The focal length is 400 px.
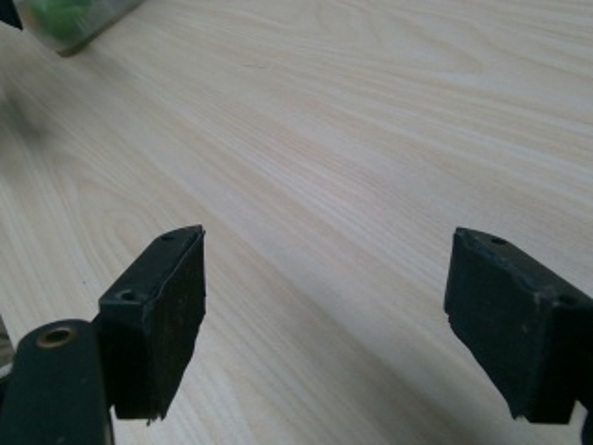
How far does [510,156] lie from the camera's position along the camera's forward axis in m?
0.16

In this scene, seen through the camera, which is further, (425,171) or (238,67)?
(238,67)

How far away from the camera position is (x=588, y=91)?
0.16 m

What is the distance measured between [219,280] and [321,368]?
56 mm

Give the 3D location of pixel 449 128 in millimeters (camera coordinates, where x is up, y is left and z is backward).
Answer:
(40, -65, -172)

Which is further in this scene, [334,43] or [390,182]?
[334,43]

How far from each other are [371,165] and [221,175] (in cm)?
7.4

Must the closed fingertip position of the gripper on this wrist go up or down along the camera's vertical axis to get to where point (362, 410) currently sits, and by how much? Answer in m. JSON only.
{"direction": "down", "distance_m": 0.051}

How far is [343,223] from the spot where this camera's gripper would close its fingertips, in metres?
0.05

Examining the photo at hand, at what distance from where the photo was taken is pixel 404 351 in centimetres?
13.0

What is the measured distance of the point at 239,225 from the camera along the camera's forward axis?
7.01 inches

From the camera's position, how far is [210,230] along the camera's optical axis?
18.2cm

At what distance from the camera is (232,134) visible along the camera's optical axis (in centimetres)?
21.3

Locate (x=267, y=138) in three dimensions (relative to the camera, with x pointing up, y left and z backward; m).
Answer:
(0.043, 0.015, -0.203)

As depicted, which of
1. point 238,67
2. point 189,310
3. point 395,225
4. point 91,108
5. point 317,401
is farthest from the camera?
point 91,108

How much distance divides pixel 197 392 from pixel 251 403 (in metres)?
0.02

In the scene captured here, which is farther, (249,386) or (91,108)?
(91,108)

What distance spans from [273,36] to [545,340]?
9.35 inches

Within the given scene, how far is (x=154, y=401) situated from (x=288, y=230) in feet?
0.35

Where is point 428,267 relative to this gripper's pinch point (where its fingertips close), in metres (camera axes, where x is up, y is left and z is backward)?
(-0.009, -0.040, -0.030)

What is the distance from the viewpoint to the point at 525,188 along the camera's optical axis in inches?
5.80

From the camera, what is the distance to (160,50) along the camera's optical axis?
0.29 meters

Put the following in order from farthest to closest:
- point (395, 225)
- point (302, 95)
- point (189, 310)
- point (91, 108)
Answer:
point (91, 108) → point (302, 95) → point (395, 225) → point (189, 310)

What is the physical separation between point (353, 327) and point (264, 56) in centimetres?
17.6

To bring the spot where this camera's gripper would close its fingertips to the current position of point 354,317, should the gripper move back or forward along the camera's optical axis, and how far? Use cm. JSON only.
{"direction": "forward", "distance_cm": 2.8}

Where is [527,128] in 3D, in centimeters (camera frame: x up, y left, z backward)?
(3.7, -9.1, -16.0)

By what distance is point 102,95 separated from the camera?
0.28 meters
